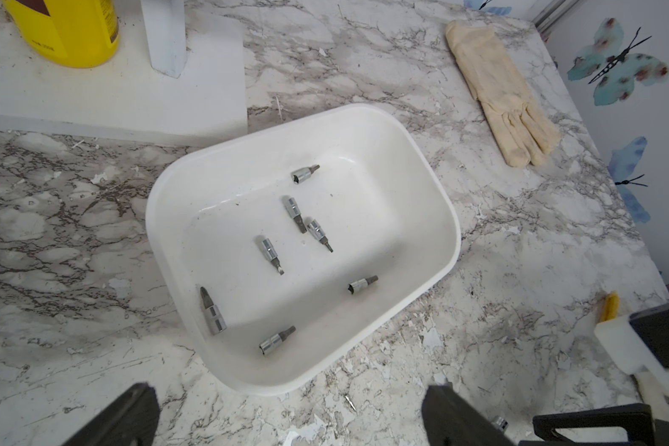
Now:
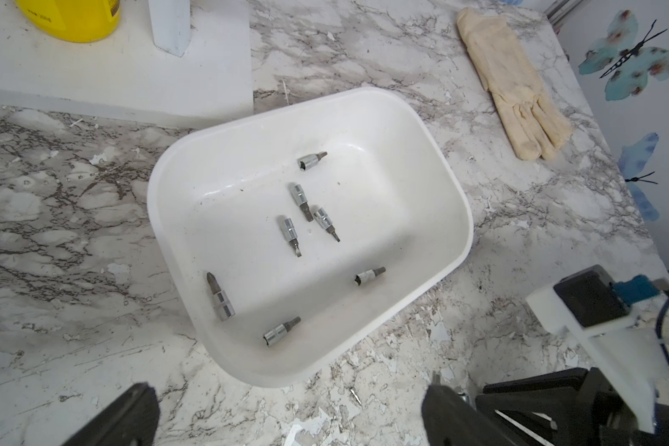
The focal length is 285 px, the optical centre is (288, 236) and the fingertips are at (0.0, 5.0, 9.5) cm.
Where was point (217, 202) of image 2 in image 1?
[213, 216]
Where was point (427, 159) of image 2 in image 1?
[415, 171]
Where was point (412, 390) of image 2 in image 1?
[405, 395]
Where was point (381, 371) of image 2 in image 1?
[375, 377]
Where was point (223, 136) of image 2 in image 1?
[218, 155]
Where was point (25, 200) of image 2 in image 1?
[30, 220]
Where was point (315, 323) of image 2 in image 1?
[310, 332]
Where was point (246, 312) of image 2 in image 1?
[242, 323]
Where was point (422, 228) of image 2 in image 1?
[412, 237]
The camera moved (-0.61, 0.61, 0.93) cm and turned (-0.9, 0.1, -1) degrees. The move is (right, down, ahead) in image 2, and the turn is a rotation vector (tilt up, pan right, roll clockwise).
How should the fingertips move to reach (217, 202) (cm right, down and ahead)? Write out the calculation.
Match in image 1: (213, 216)
Lens distortion: small
Corrected for the turn = (213, 216) rotated by (0.9, -0.1, 1) degrees = (213, 210)
Disparity in y = 210 − 202 = 8 px, too small to triangulate
Estimated depth ≈ 24.8 cm
Right of the camera ≈ -6.2 cm
Down from the camera ≈ -2.8 cm
Offset = (right, down, depth) − fingertips = (-6.2, -2.8, 24.8) − (0.0, 5.0, 9.5) = (-6.2, -7.8, 15.3) cm
Would the fingertips close on that exact spot? no
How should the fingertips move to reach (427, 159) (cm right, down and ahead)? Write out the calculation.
Match in image 1: (415, 171)
Lens distortion: small
Corrected for the turn = (415, 171) rotated by (0.9, -0.1, 1) degrees = (416, 169)
Disparity in x = 416 − 427 = -11 px
Pixels from centre = 416 − 288 = 128 px
Depth = (focal length × move right − pixels from centre × move ahead) ÷ disparity = (285 × (-0.61) − 128 × 0.93) ÷ (-11) = (-173.85 − 119.04) ÷ (-11) = -292.89 ÷ (-11) = 26.6 cm
Right of the camera ≈ 13.0 cm
Down from the camera ≈ -6.8 cm
Offset = (right, down, depth) − fingertips = (13.0, -6.8, 26.6) − (0.0, 5.0, 9.5) = (13.0, -11.8, 17.1) cm
Would the fingertips close on that exact spot? no
